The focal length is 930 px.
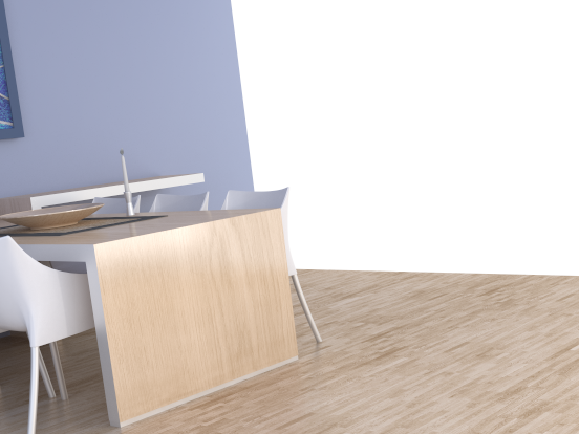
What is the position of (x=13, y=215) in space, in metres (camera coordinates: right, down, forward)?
(-1.36, 0.00, 4.78)

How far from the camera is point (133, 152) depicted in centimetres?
660

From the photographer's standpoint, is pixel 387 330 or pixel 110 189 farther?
pixel 110 189

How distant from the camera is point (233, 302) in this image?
408 cm

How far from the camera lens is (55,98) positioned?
20.3ft

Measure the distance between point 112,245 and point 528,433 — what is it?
1.71m

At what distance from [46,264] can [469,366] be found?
9.14ft

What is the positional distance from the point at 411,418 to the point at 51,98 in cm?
378

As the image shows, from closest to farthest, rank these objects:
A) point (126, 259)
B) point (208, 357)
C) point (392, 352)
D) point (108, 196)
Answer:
point (126, 259) → point (208, 357) → point (392, 352) → point (108, 196)

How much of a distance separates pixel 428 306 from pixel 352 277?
137 centimetres

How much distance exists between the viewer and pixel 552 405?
3.22 meters

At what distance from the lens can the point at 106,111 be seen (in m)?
6.46

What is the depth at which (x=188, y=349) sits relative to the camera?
12.8 ft

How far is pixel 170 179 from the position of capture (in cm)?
624

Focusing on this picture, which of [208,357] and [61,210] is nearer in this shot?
[208,357]

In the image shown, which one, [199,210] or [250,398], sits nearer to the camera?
[250,398]

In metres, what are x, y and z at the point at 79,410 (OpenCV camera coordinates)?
(-0.87, 0.81, 3.99)

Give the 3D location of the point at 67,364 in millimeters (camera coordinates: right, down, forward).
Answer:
(-1129, 758, 4897)

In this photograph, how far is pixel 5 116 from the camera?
586 cm

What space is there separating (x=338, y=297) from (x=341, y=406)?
229cm

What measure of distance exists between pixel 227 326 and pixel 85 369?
1036 mm

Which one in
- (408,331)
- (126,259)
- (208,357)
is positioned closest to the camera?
(126,259)

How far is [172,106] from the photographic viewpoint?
685 cm
